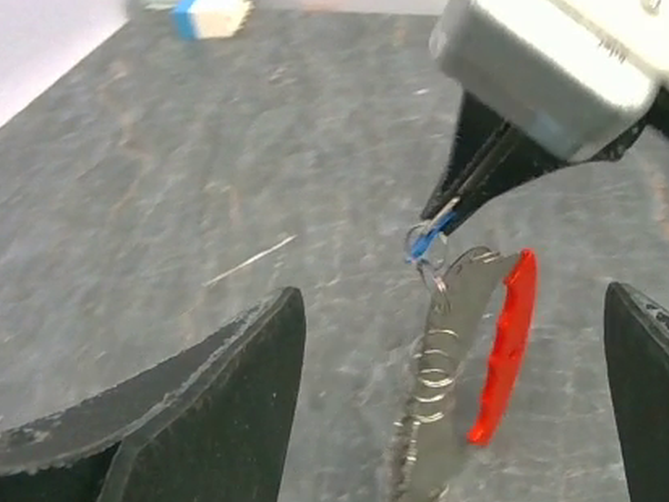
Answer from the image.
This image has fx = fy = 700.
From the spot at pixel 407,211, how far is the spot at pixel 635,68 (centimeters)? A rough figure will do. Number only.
39
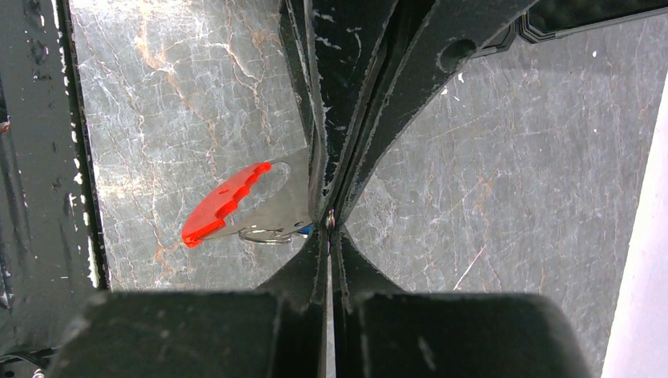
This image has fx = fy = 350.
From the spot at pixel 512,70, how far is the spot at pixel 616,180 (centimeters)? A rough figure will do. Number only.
26
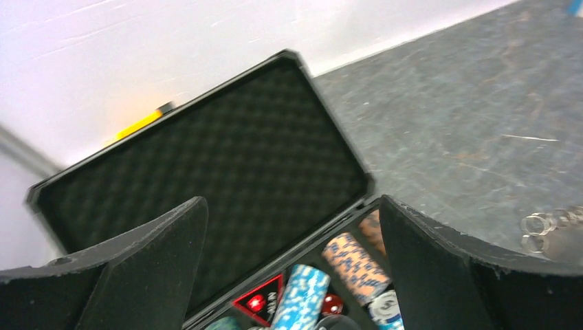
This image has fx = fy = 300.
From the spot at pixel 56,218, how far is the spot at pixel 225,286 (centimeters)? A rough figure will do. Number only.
19
